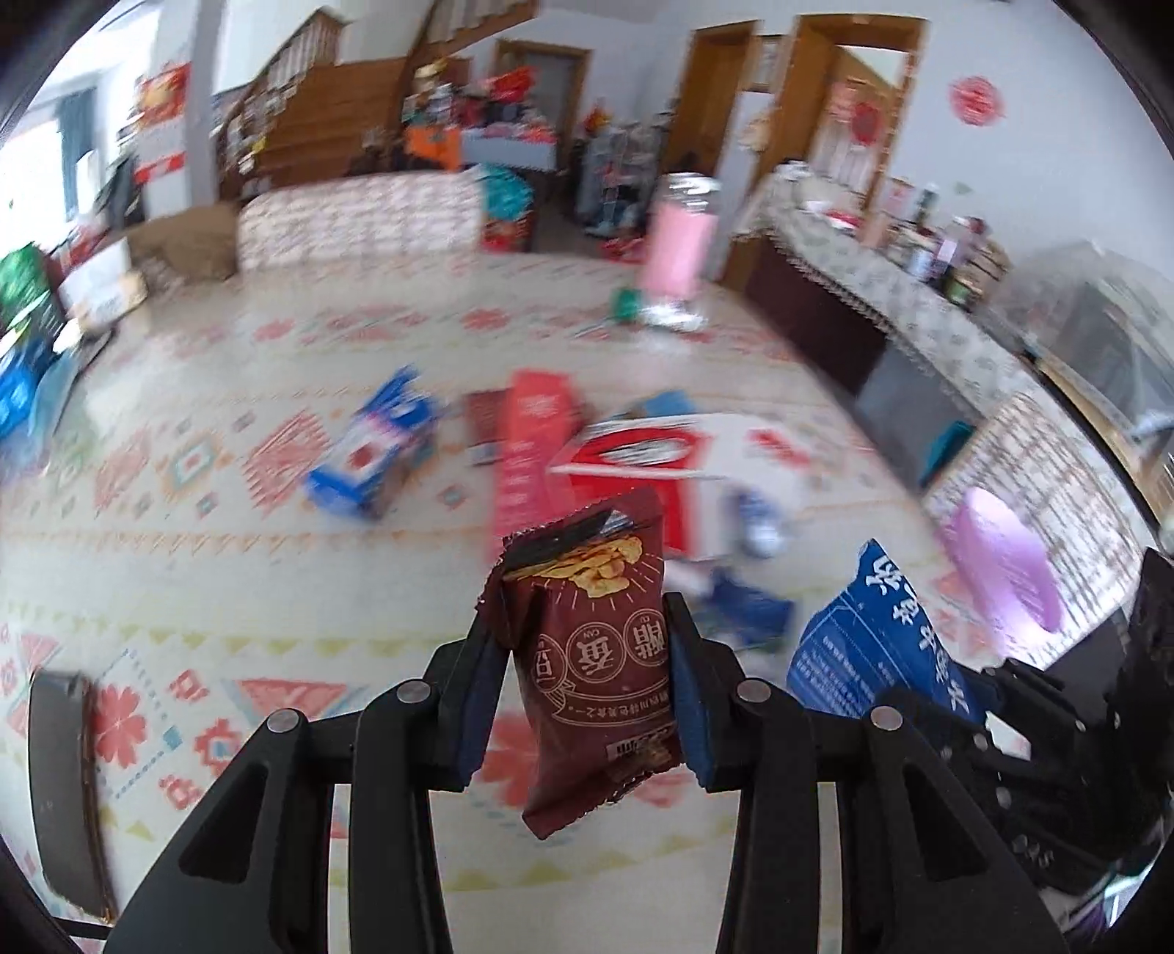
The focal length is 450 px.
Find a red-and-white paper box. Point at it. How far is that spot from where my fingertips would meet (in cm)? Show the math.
Where the fingertips would meet: pixel (584, 605), depth ≈ 13.1 cm
Red-and-white paper box: pixel (695, 459), depth ≈ 20.6 cm
Forward = object depth − fingertip depth = 20.6 − 13.1 = 7.5 cm
Right of the fingertips ≈ 5.2 cm
Down from the fingertips ≈ -4.8 cm
Straight-line distance = √(forward² + right² + down²) = √(7.5² + 5.2² + (-4.8)²) = 10.3 cm
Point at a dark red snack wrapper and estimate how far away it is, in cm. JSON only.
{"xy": [572, 591], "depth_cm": 10.1}
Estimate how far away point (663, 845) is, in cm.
16.0
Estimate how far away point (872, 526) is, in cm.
33.9
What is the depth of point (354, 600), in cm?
22.1
